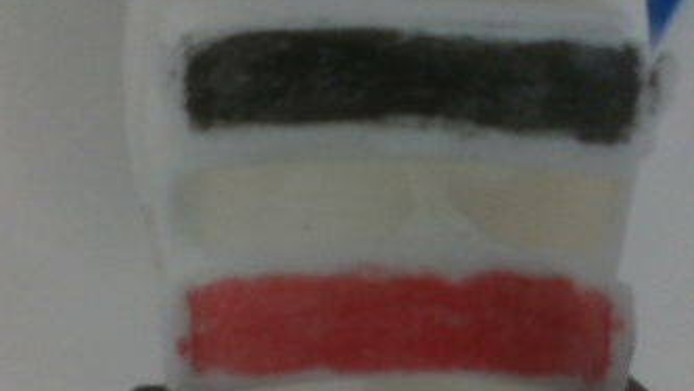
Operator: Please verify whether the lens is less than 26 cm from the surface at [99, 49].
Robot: Yes
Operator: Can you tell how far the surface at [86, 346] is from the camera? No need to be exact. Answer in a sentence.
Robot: From the viewpoint of this photo, the surface at [86, 346] is 20 cm away.
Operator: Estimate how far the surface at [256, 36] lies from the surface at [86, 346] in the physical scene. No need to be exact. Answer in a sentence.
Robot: distance from the surface at [86, 346] to the surface at [256, 36] is roughly 13 cm
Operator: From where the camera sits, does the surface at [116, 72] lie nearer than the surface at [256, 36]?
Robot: No
